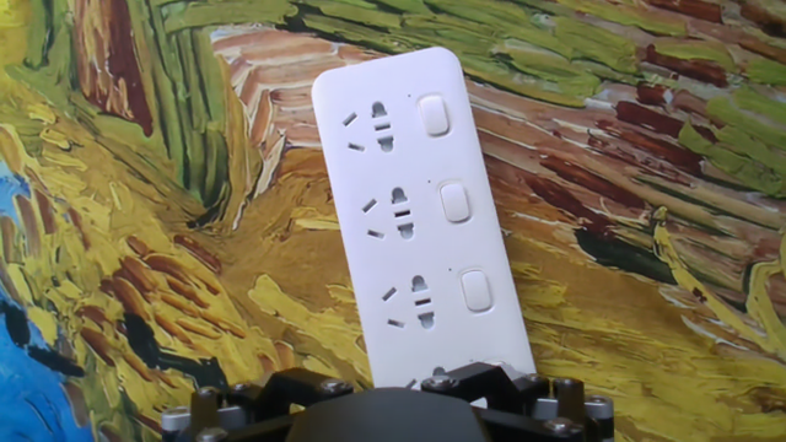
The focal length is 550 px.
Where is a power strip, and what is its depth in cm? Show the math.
Pixel: (418, 221)
Edge pixels: (343, 241), (496, 207)
Apparent size = √((496 - 343)² + (241 - 207)²) = 157 px
Physical size ≈ 7.1 cm
Depth = focal length × physical size / apparent size = 550 × 7.1 / 157 = 24.9 cm
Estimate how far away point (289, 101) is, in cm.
28.4
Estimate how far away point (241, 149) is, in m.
0.280
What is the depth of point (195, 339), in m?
0.272
